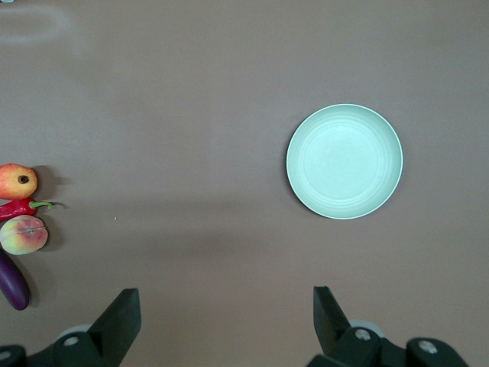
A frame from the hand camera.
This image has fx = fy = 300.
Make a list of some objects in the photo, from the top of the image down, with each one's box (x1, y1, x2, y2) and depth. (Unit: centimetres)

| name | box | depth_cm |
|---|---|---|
| mint green plate | [287, 104, 403, 219] | 59.5 |
| peach | [0, 163, 37, 200] | 57.2 |
| red chili pepper | [0, 197, 53, 221] | 61.4 |
| peach | [0, 215, 48, 255] | 58.2 |

